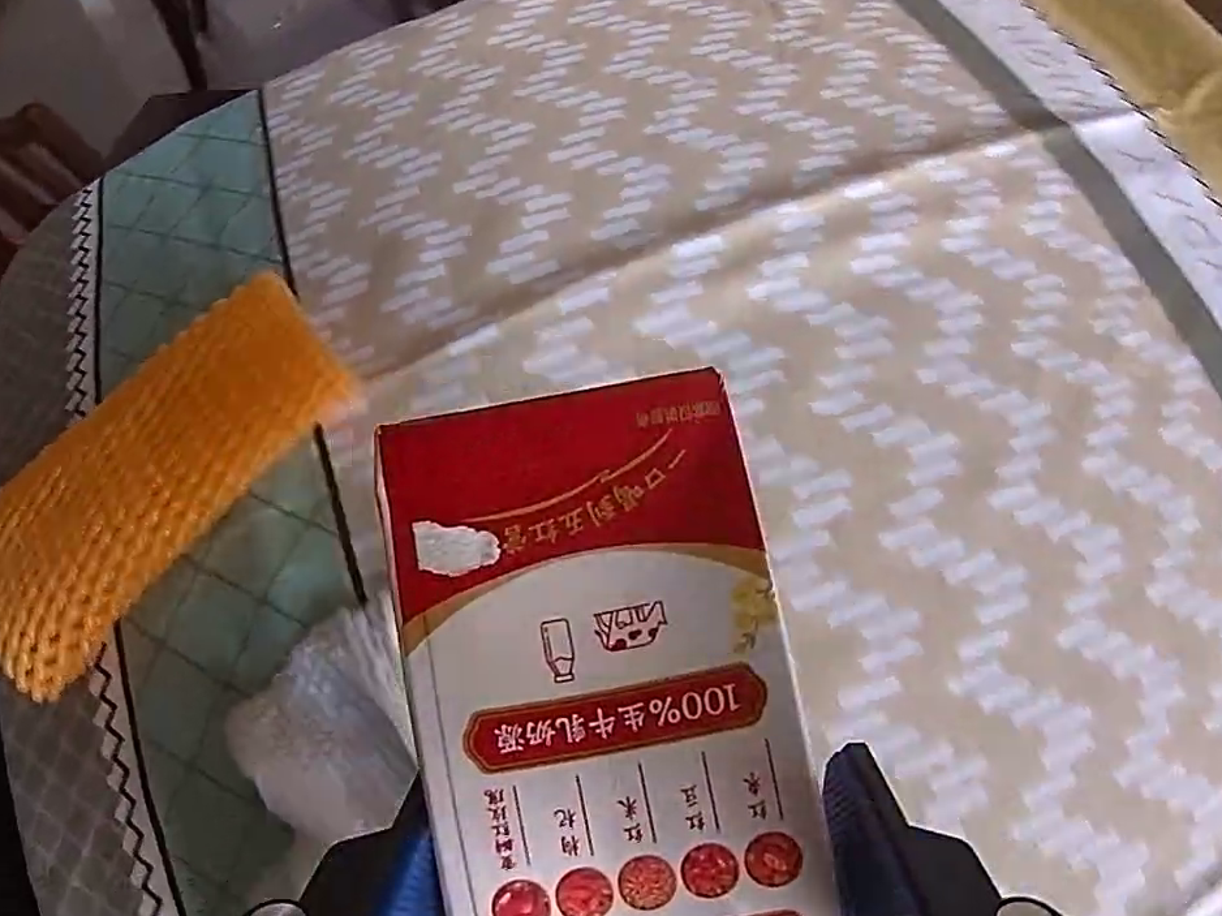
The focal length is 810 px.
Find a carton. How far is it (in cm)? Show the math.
Location: (633, 798)
Endpoints: (436, 836), (808, 769)
Apparent span = sqrt((808 - 436)^2 + (836 - 769)^2) = 378 px
Physical span ≈ 4.6 cm
Depth = focal length * physical span / apparent span = 810 * 4.6 / 378 = 9.9 cm
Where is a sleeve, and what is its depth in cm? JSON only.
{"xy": [151, 485], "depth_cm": 18.7}
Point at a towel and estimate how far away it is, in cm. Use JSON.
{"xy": [334, 732], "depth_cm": 18.7}
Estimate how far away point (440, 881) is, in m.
0.09
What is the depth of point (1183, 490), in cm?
19.8
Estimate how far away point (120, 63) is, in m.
1.40
